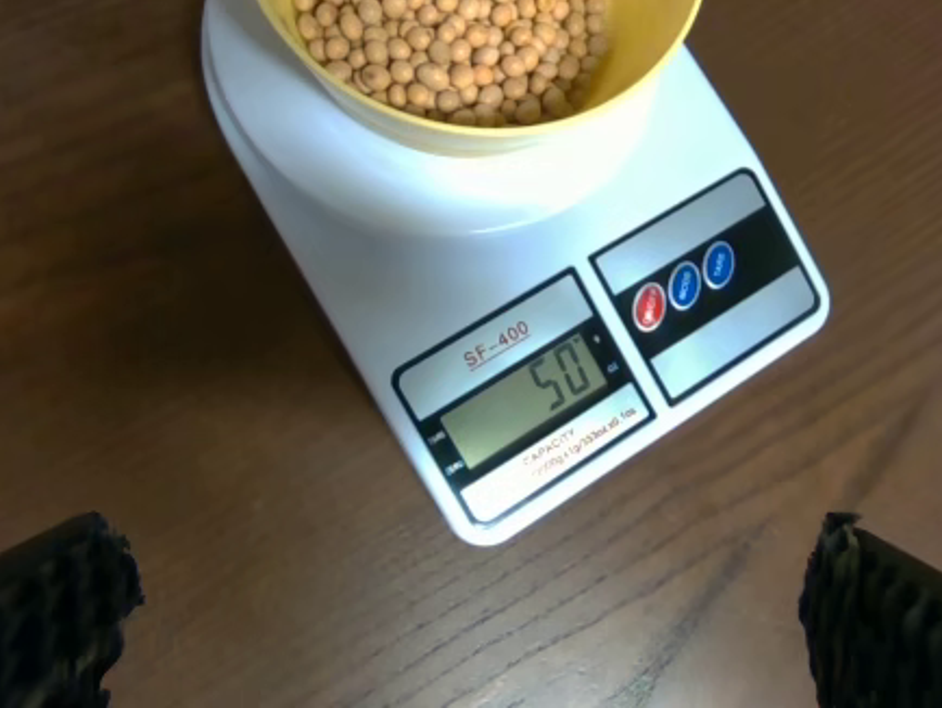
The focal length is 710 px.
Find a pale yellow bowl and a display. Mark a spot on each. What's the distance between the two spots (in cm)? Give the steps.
Pale yellow bowl: at (658, 3), depth ≈ 19.1 cm
Display: at (558, 381), depth ≈ 22.0 cm
Offset in the image plane ≈ 10.8 cm
Depth offset = 22.0 - 19.1 = 2.9 cm
Straight-line distance = √(offset in the image plane² + depth offset²) = √(10.8² + 2.9²) = 11.2 cm
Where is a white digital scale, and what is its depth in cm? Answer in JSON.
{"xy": [548, 335], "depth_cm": 22.1}
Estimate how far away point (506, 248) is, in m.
0.221
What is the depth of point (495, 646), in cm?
22.2
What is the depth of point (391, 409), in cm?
21.0
